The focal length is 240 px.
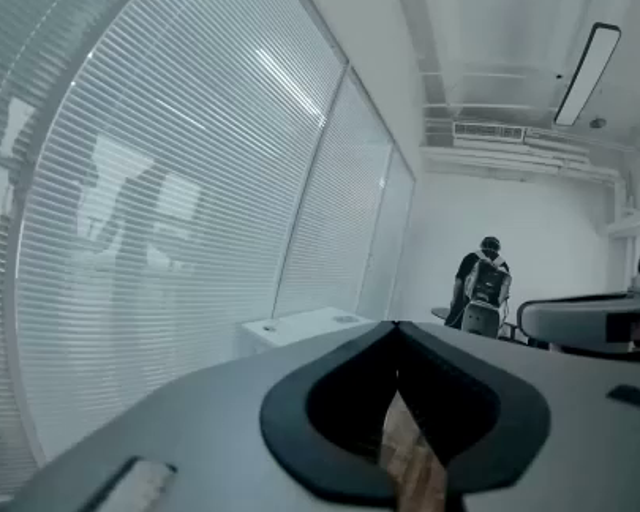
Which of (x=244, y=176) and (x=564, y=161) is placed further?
(x=564, y=161)

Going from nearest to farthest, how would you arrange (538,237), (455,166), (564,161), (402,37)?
(402,37), (564,161), (538,237), (455,166)

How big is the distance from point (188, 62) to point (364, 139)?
4.365 feet

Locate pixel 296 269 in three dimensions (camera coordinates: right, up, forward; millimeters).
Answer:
(-135, -77, 1407)

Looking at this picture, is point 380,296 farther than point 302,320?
Yes

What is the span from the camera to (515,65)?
1.369 metres

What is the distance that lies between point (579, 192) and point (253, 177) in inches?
162.32

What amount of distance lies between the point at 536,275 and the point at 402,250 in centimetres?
194.4

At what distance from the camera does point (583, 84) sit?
0.754m

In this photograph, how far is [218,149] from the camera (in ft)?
2.822

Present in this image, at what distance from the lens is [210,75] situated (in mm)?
713

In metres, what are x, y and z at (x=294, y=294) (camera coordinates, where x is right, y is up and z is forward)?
(-0.149, -0.226, 1.451)

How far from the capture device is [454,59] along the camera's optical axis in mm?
1684

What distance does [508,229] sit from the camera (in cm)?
260.5

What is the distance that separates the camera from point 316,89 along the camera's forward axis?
1127mm

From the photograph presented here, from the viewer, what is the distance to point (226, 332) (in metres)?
1.119

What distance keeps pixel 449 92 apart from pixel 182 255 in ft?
10.263

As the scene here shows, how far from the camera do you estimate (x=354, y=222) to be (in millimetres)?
1858

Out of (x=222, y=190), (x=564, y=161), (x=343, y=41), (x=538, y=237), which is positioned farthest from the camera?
(x=538, y=237)

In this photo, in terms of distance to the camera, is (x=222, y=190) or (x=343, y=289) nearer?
(x=222, y=190)

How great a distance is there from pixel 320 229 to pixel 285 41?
1.052m

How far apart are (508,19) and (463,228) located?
8.537 feet

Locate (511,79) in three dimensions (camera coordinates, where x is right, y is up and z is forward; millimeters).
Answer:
(1989, 1891, 1562)
